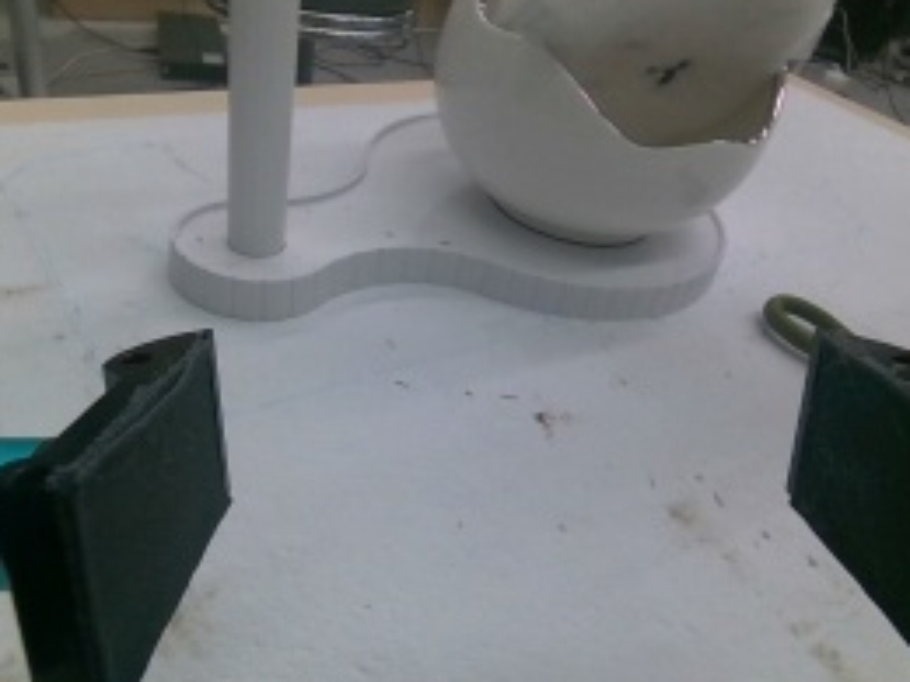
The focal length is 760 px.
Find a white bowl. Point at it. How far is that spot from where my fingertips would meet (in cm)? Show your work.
Where the fingertips would meet: at (510, 409), depth: about 11.2 cm
White bowl: at (603, 190), depth: about 27.4 cm
Ahead = object depth - fingertip depth = 27.4 - 11.2 = 16.2 cm
Right of the fingertips: about 4.9 cm
Down from the fingertips: about -7.0 cm
Total distance = sqrt(ahead^2 + right^2 + down^2) = sqrt(16.2^2 + 4.9^2 + (-7.0)^2) = 18.3 cm
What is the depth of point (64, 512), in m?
0.065
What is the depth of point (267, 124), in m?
0.238
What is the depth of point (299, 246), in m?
0.273
